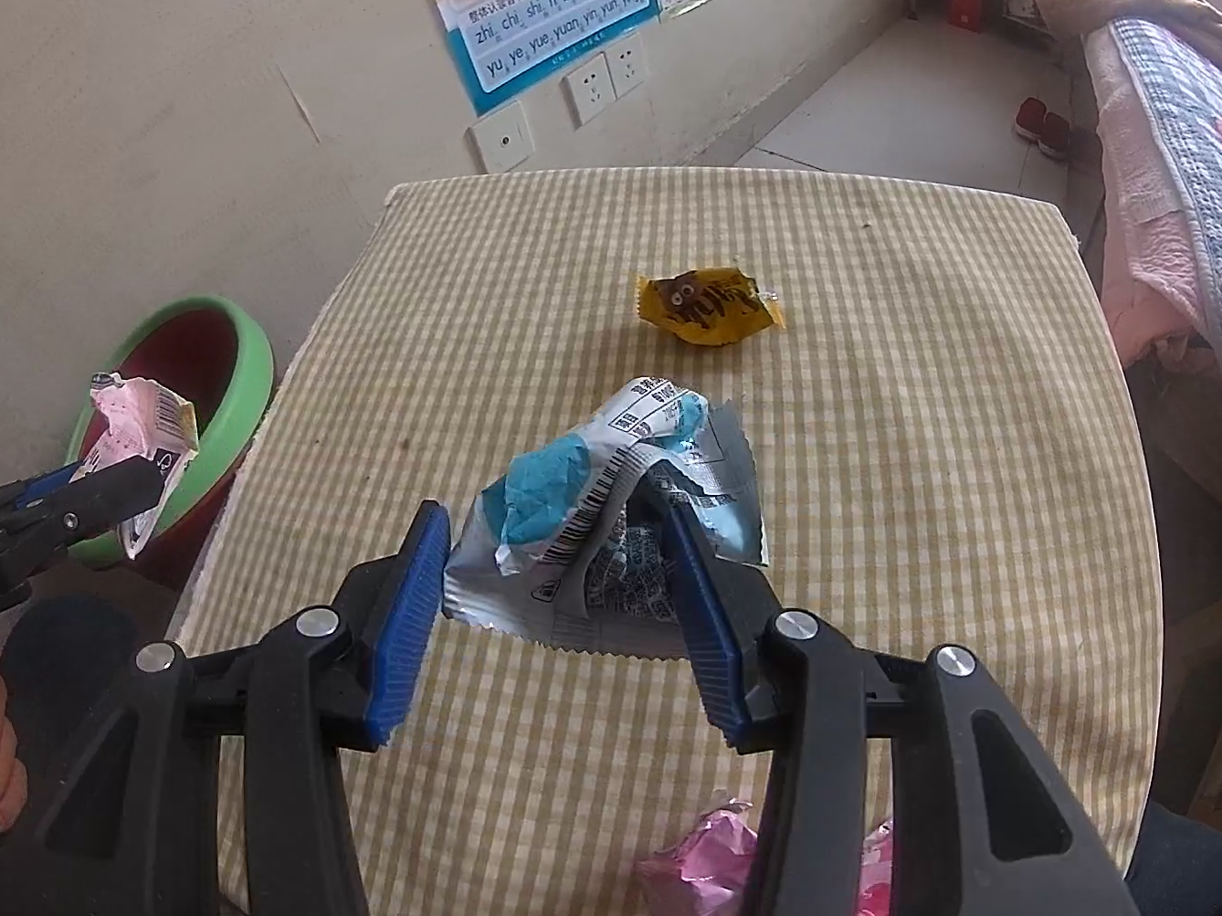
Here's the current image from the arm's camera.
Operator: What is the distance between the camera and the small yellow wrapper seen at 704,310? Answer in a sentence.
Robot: The estimated depth of the small yellow wrapper seen at 704,310 from the camera is 28.7 cm.
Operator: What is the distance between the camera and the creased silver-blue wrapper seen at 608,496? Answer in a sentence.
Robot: The estimated depth of the creased silver-blue wrapper seen at 608,496 from the camera is 11.0 cm.
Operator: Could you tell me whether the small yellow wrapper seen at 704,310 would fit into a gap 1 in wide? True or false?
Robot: false
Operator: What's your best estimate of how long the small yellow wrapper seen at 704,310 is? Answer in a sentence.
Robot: At full length, the small yellow wrapper seen at 704,310 measures close to 7.1 cm.
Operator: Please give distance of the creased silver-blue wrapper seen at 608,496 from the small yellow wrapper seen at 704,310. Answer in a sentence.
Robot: A straight line from the creased silver-blue wrapper seen at 608,496 to the small yellow wrapper seen at 704,310 would be 19.8 cm long.
